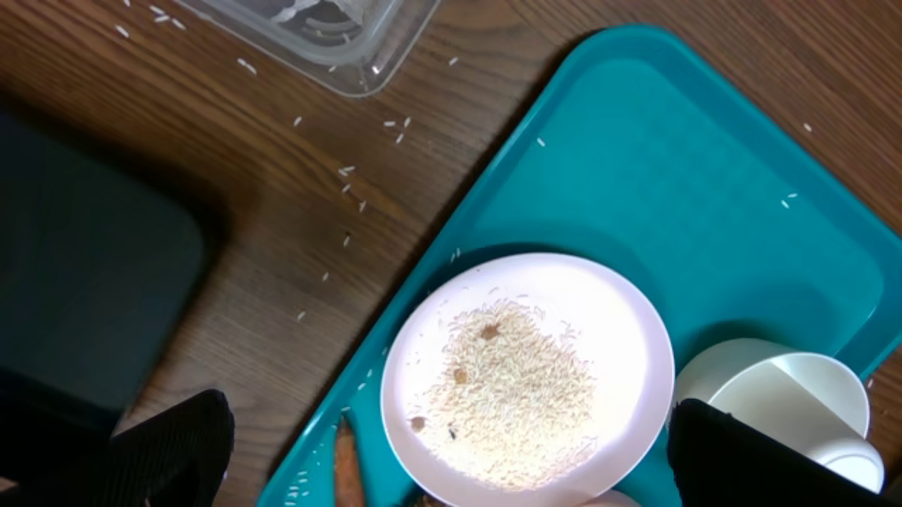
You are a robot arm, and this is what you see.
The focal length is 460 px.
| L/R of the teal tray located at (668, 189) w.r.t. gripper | Right |
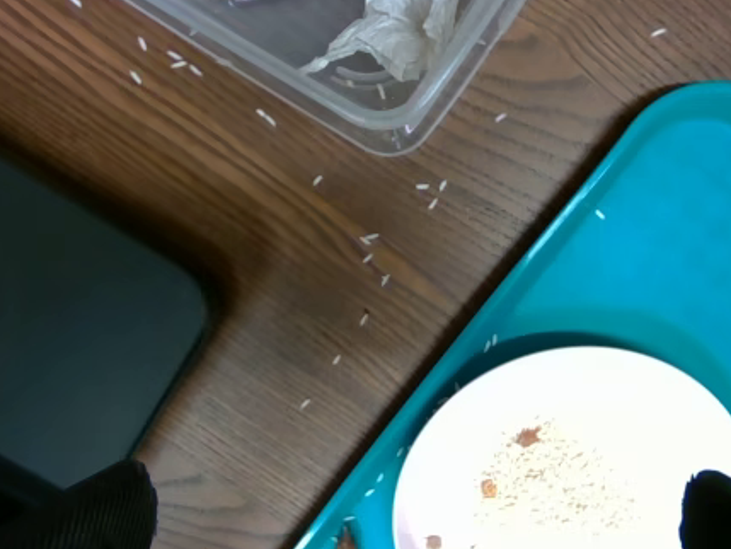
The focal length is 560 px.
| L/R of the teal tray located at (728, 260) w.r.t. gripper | Right |
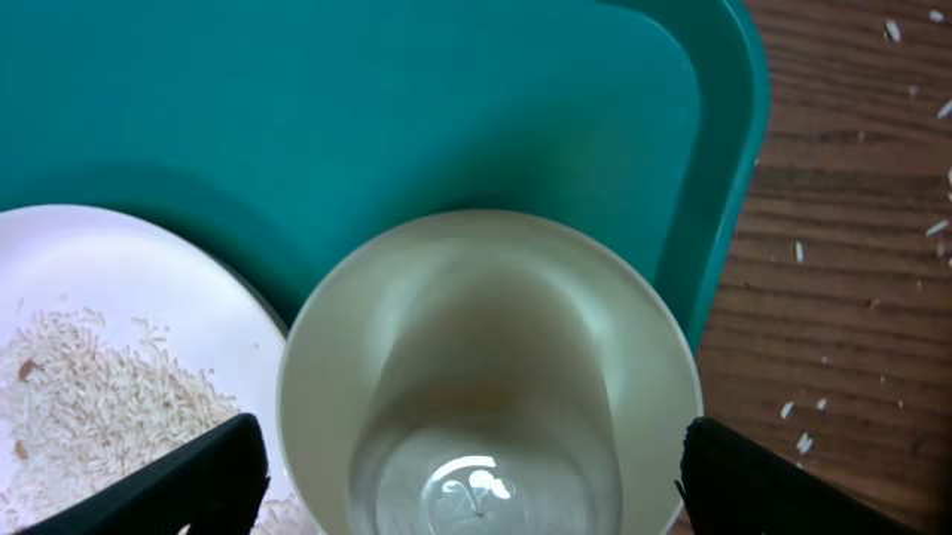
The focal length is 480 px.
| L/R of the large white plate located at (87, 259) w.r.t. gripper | Left |
